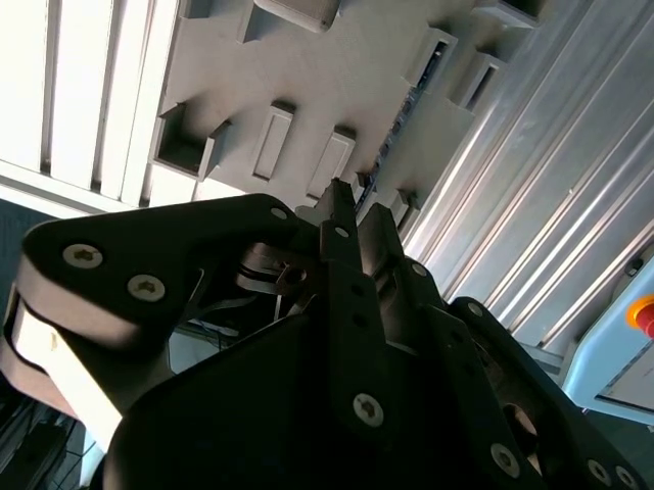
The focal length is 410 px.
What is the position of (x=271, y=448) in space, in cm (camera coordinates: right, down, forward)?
(-0.8, 3.1, 6.1)

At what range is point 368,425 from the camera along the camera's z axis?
0.064 m

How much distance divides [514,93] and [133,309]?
11.60 inches

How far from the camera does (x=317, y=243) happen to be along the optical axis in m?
0.119

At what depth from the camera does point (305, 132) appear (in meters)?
0.294

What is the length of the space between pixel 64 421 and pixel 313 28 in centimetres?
220.3

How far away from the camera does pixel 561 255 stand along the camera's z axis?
35.0 cm

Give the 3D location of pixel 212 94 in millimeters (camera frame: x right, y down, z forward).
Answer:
(-80, -104, 283)

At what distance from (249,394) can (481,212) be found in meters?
0.303

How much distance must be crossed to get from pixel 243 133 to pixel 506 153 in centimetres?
19.8

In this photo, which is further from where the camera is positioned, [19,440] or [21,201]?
[19,440]

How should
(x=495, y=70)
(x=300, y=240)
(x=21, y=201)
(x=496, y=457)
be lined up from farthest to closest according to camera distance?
1. (x=21, y=201)
2. (x=495, y=70)
3. (x=300, y=240)
4. (x=496, y=457)

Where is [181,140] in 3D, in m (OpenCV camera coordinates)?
(-0.107, -0.075, 0.299)

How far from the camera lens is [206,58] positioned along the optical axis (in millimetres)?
271

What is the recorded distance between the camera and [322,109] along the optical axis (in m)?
0.286

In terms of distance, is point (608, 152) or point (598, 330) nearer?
point (608, 152)

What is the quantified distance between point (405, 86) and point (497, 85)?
59mm

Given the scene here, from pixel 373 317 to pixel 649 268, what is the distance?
0.338 m

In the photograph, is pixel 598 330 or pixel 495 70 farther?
pixel 598 330

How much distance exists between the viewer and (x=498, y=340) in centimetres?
11.4

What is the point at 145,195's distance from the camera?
0.335 metres

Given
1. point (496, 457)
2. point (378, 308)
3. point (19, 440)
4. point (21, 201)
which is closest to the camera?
point (496, 457)

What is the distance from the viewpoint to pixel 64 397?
0.244 ft
